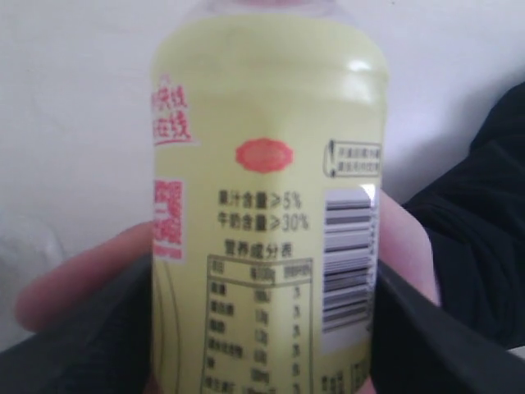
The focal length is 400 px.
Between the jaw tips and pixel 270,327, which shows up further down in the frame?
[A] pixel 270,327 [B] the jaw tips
A
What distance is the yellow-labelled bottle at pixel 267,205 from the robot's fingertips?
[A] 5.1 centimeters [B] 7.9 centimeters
A
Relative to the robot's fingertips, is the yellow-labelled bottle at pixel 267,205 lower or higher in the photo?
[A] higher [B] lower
A
